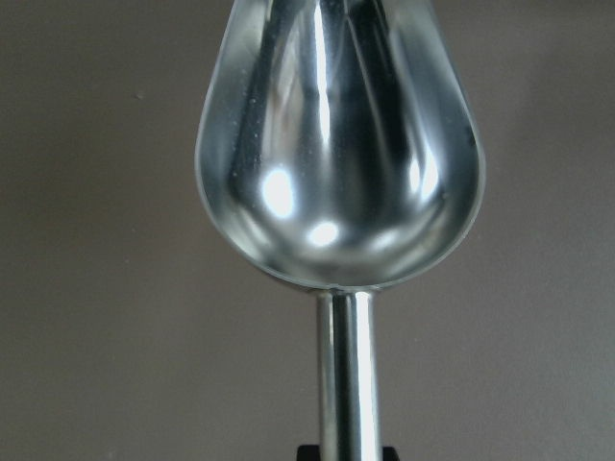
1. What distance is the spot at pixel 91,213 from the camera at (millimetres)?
283 millimetres
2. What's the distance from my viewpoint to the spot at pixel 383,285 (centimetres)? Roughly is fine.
13 centimetres
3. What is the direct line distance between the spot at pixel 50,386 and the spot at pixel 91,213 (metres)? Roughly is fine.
0.11 metres
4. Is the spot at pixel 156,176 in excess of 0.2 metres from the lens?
Yep
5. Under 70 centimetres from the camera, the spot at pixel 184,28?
Yep
